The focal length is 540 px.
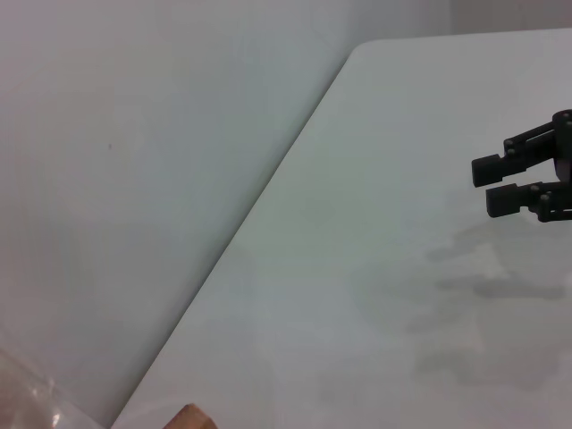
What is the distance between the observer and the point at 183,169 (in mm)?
445

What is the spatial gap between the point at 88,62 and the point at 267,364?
0.237m

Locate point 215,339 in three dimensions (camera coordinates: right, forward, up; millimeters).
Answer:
(-49, 418, -94)

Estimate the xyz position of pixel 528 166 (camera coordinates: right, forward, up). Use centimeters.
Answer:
(15.3, 33.8, 3.1)

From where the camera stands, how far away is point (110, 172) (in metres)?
0.377

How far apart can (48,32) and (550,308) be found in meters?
0.361

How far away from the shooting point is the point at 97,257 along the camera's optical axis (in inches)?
14.83

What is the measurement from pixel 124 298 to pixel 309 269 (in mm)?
146

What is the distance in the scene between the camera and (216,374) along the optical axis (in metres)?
0.394

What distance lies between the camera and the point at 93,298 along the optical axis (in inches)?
14.88

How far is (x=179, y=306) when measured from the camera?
1.511 ft

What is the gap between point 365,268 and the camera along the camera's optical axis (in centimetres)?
43.1

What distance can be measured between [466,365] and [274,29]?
359mm

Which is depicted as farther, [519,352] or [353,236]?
[353,236]

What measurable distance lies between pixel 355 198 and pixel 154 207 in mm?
182

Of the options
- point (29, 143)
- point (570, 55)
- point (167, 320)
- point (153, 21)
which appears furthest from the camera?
point (570, 55)

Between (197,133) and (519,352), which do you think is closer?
(519,352)

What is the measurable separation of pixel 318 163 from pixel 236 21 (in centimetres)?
15.6

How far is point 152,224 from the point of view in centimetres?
42.0

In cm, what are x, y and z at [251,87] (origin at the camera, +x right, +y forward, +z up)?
(-2.7, 51.6, 12.3)

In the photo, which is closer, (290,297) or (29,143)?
(29,143)

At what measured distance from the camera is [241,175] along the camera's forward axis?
0.519 meters

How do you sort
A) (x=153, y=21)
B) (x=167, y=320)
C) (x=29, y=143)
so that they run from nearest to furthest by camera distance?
(x=29, y=143), (x=153, y=21), (x=167, y=320)
